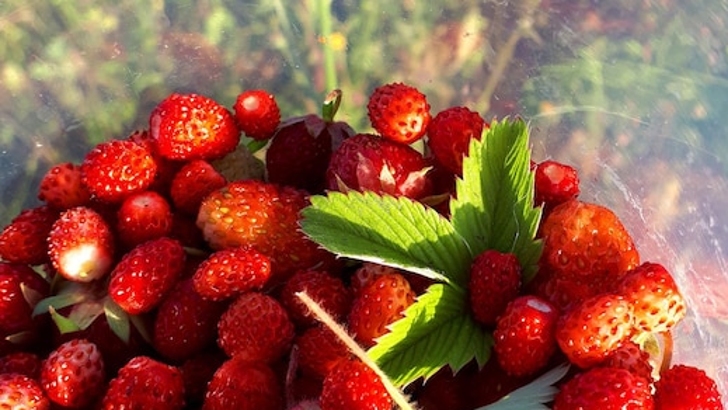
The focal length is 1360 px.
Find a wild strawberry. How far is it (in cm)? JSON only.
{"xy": [260, 223], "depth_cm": 21.5}
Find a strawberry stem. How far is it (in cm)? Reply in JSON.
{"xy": [366, 360], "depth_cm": 18.7}
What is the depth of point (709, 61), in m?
0.23
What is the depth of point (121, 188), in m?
0.22
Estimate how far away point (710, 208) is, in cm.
23.3
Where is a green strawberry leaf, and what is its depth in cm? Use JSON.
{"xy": [387, 233], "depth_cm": 20.4}
